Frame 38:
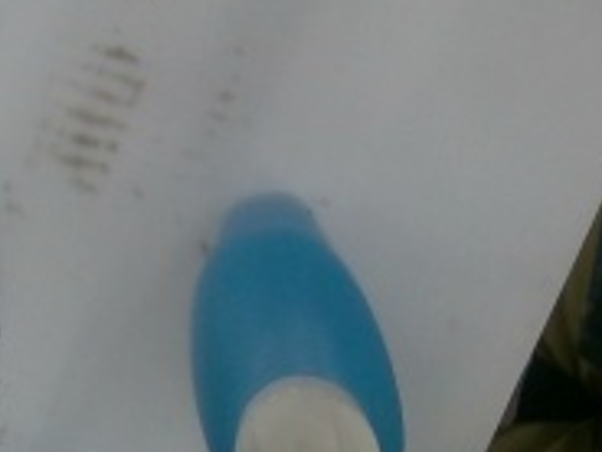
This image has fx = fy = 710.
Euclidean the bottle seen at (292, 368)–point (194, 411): 19.3 centimeters.
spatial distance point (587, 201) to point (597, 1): 9.4 centimeters.
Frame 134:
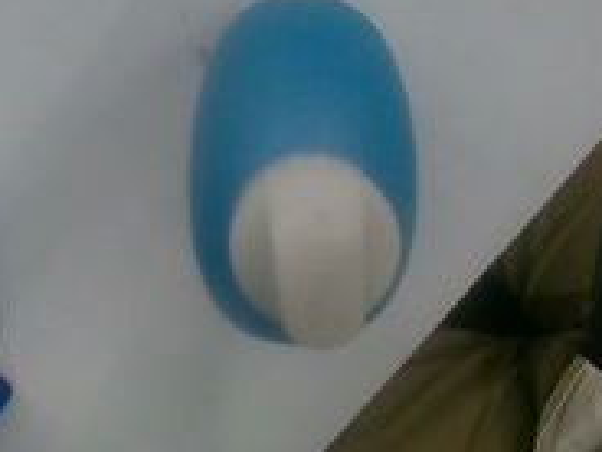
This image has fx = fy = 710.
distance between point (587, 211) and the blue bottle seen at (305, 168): 38.9 centimeters.
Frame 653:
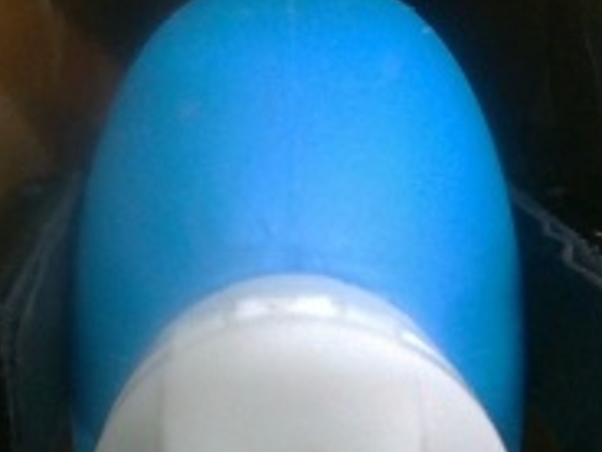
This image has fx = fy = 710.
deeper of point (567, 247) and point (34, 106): Point (34, 106).
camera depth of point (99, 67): 16.5 centimeters.
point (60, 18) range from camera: 14.4 centimeters.
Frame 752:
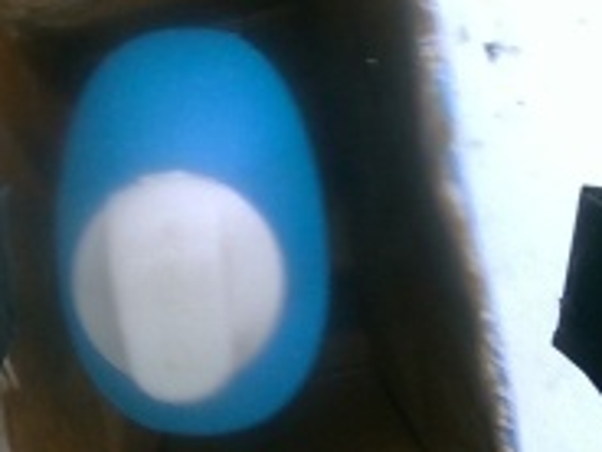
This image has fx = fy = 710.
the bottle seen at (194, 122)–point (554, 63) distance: 22.6 centimeters.
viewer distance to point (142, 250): 10.3 centimeters.
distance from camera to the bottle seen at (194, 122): 12.6 centimeters.
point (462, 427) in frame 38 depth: 36.3 centimeters.
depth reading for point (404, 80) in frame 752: 14.6 centimeters.
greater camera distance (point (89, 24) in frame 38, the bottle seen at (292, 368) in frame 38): Point (89, 24) in frame 38.
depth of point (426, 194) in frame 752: 14.6 centimeters.
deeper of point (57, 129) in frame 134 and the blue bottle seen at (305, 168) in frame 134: Point (57, 129) in frame 134.
